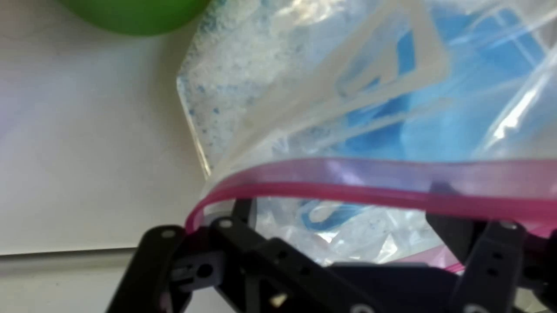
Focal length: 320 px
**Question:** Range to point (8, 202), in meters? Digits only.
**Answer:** 0.135

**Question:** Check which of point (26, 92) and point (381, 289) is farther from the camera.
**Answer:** point (26, 92)

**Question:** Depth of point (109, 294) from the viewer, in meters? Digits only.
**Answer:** 0.155

